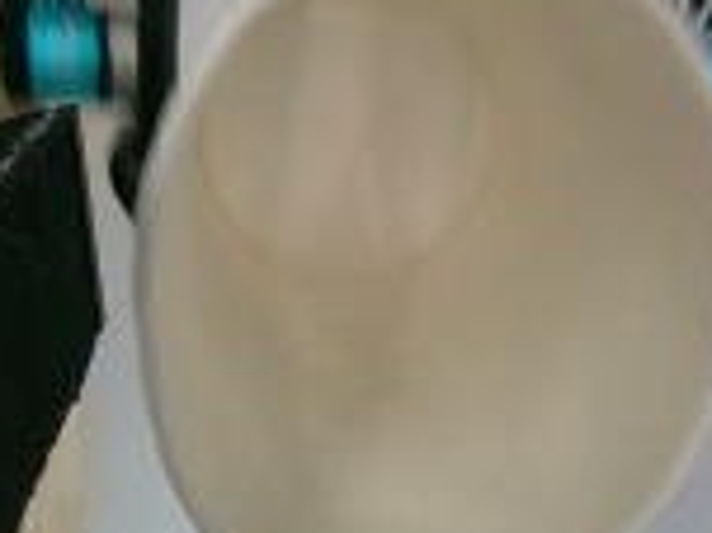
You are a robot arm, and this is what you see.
is pixel (101, 408) more distant from the lens than pixel (49, 124)
(A) No (B) Yes
B

Ranking pixel (58, 346) and pixel (82, 483) by distance from the camera, which comes out farther?
(A) pixel (82, 483) (B) pixel (58, 346)
A

Is the camera closer to pixel (139, 398) than to pixel (596, 238)?
(A) Yes (B) No
B

what's the real distance pixel (49, 124) to pixel (596, 238)
(A) 4.2 cm (B) 7.9 cm
B

How far do you reckon pixel (139, 398) is from pixel (110, 224)?
(A) 4.5 cm (B) 12.3 cm (C) 7.4 cm
A

If I drew a straight line from pixel (82, 483) to pixel (58, 346), how long would it be?
(A) 27.4 cm (B) 13.4 cm
B

